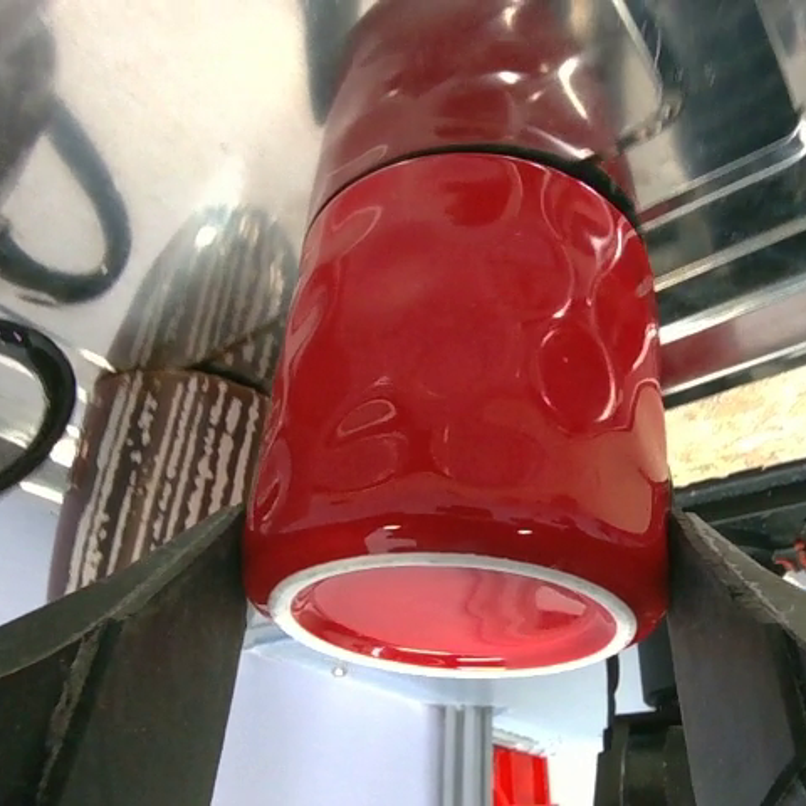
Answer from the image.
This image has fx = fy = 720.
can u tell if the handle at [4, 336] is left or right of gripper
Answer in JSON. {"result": "left"}
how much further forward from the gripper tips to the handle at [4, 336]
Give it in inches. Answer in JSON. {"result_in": 2.1}
